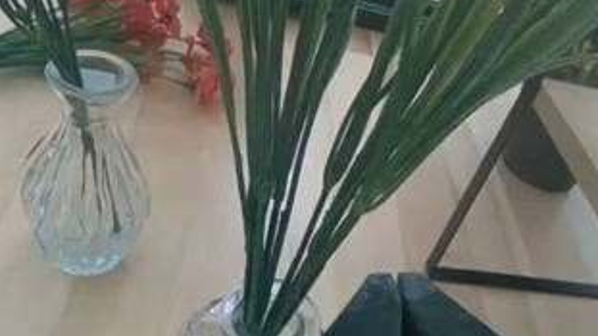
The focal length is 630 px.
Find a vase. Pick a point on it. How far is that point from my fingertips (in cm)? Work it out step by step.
Where the fingertips would meet: pixel (396, 311), depth ≈ 10.9 cm
Vase: pixel (81, 189), depth ≈ 30.0 cm
Forward = object depth - fingertip depth = 30.0 - 10.9 = 19.1 cm
Right of the fingertips ≈ -13.2 cm
Down from the fingertips ≈ -2.6 cm
Distance = √(forward² + right² + down²) = √(19.1² + (-13.2)² + (-2.6)²) = 23.4 cm
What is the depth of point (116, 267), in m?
0.336
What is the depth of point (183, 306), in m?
0.329
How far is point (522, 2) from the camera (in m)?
0.165
